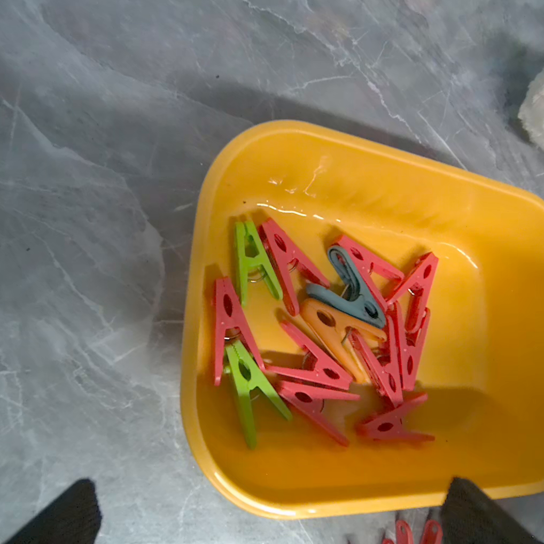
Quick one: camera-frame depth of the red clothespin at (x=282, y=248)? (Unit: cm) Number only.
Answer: 22.1
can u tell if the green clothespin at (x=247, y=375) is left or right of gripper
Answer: left
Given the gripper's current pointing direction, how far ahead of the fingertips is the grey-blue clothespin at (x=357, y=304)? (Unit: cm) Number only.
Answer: 13.6
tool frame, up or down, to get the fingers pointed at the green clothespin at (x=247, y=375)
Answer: down
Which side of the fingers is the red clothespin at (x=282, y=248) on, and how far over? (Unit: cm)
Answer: right 0.2
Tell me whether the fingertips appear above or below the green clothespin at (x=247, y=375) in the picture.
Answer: below
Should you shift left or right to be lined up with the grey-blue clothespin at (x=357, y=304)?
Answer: right
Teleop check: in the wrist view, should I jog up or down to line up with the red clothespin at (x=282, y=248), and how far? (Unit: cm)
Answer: up 1.1
